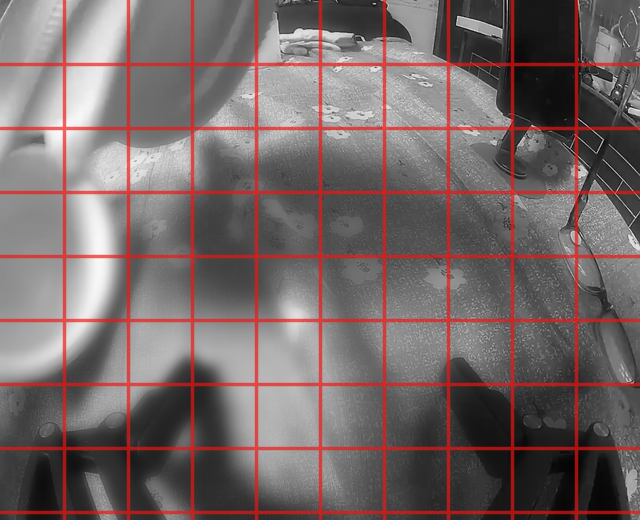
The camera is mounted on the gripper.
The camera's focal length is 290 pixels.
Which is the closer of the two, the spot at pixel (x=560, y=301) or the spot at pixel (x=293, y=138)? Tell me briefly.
The spot at pixel (x=560, y=301).
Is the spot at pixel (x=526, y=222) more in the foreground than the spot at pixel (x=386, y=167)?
Yes
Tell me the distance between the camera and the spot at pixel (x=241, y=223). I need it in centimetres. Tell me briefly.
Close to 15.7 cm.
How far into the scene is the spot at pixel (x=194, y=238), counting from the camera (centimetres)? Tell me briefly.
Around 15.8 cm.
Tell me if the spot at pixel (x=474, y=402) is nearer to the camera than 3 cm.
No
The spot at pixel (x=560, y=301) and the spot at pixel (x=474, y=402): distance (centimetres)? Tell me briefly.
My estimate is 8.3 cm.
